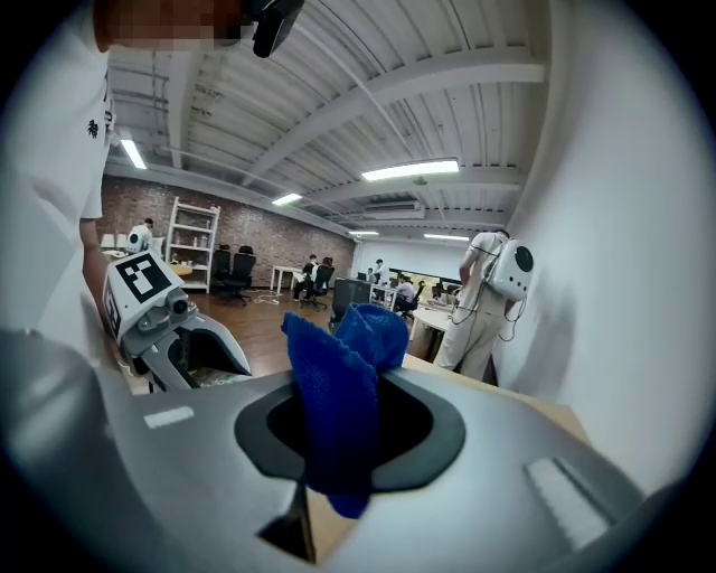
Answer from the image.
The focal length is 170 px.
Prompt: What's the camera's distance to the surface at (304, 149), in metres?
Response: 2.185 m.

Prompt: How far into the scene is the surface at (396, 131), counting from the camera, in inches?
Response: 52.5 in.

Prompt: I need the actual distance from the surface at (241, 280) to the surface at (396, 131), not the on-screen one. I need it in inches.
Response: 141.9 in.

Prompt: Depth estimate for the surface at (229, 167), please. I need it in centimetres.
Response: 233.3 cm.

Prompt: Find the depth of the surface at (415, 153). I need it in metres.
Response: 1.970 m.

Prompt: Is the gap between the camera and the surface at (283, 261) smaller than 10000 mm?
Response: Yep.

